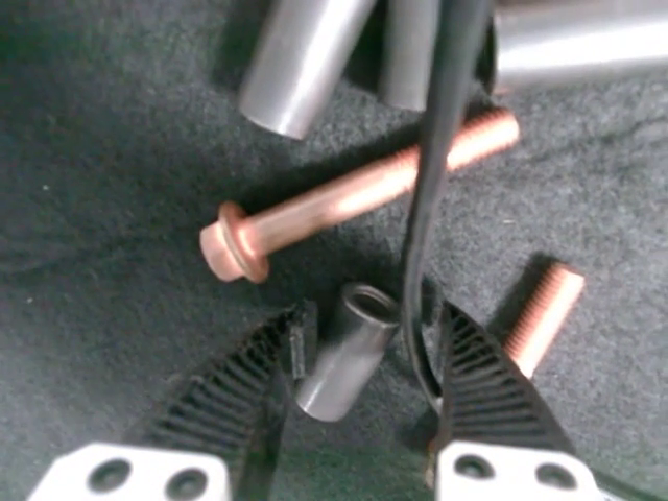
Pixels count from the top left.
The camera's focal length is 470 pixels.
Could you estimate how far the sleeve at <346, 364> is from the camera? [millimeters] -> Approximately 125 mm
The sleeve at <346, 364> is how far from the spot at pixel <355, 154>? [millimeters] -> Approximately 56 mm
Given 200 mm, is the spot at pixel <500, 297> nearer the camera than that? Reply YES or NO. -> YES
